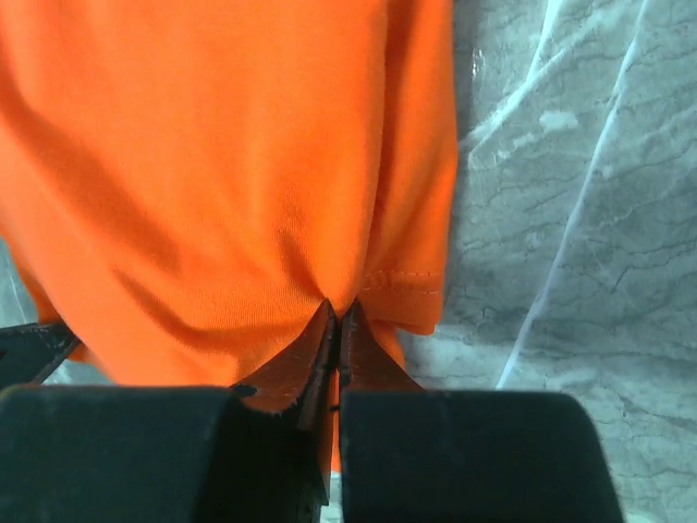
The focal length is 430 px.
### Is the camera more than 86 mm away from the surface at x=509, y=227?
Yes.

### How far away does the surface at x=649, y=490 sit from the point where this was shot? Roughly is fine. Tell me briefly.
141 mm from the camera.

### What's the camera's distance to the surface at x=206, y=210? Roughly is fine. Answer in a sentence.
It's about 158 mm away.

